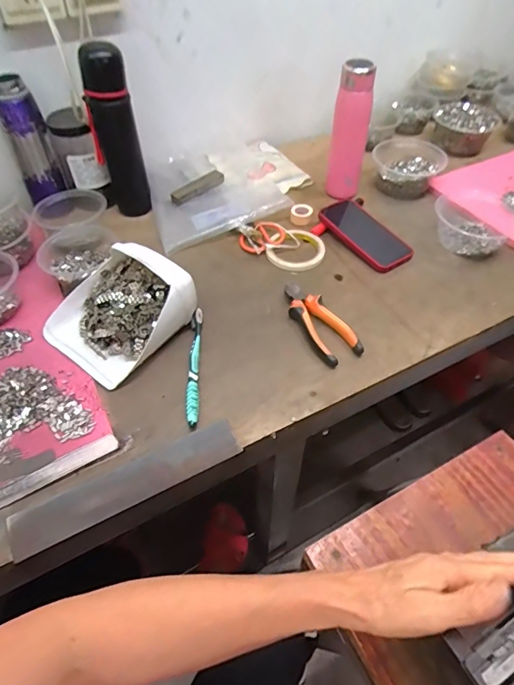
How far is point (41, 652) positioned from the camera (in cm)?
29.7

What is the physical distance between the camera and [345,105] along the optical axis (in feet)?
2.316

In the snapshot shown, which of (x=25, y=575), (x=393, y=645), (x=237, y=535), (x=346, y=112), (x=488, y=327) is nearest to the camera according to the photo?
(x=393, y=645)

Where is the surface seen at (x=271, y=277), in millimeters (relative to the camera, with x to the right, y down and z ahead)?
(23, -104, 685)

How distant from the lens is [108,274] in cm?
60.4

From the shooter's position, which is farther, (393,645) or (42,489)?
(42,489)

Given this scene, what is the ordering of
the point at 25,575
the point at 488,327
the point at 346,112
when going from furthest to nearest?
the point at 346,112, the point at 488,327, the point at 25,575

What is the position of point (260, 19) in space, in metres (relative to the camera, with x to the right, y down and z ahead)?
(0.006, -0.596, 0.795)

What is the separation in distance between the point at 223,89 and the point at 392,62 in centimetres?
39.9

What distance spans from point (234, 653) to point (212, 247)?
1.845 feet

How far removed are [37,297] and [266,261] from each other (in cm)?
35.5

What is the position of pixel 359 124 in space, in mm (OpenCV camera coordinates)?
(173, -369, 730)

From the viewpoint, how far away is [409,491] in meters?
0.502

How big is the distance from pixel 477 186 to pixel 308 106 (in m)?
0.382

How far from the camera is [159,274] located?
59.5 centimetres

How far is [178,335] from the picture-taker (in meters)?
0.597

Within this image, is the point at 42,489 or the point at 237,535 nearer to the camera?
the point at 42,489

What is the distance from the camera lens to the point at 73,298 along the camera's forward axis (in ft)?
1.950

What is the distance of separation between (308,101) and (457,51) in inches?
16.19

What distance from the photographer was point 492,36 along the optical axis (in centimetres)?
103.5

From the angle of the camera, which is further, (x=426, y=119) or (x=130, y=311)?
(x=426, y=119)

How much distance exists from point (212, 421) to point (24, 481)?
0.211m

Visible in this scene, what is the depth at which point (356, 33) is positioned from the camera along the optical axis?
0.872 m
